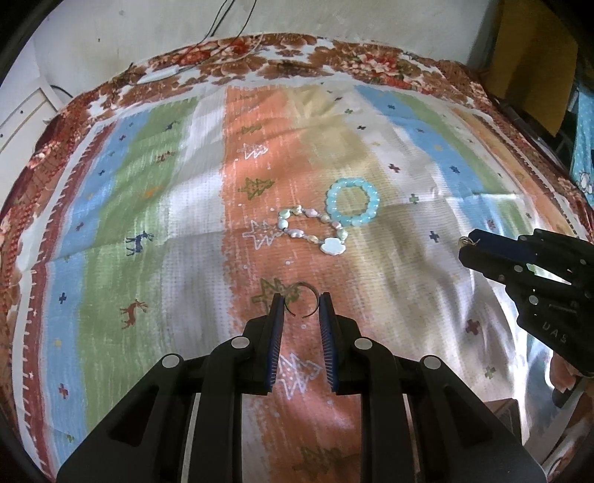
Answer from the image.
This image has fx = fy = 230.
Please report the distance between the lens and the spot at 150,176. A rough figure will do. Approximately 26 cm
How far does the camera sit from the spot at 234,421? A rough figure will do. Approximately 4 cm
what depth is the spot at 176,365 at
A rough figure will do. Approximately 6 cm
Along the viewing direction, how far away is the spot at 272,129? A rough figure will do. Approximately 32 cm
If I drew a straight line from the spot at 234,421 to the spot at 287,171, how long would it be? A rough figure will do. Approximately 27 cm
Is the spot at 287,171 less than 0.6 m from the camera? Yes
